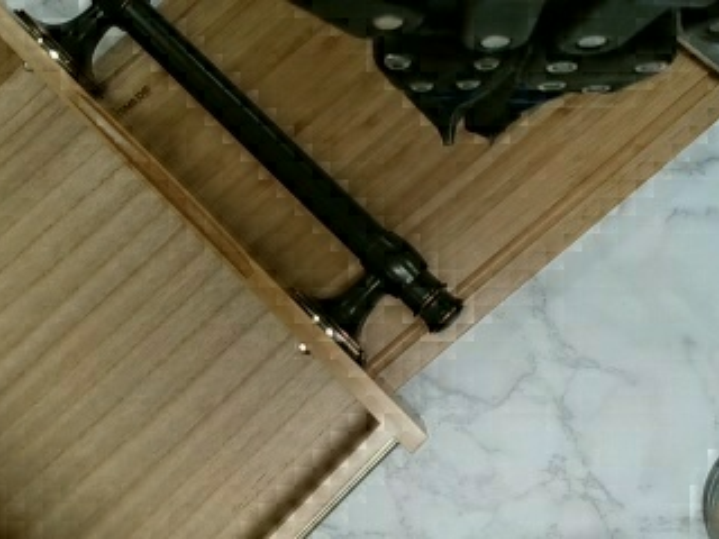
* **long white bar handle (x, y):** Not in this picture
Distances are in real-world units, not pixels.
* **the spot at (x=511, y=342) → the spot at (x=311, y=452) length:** 14.3 cm
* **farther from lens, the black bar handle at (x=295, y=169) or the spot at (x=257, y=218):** The spot at (x=257, y=218)
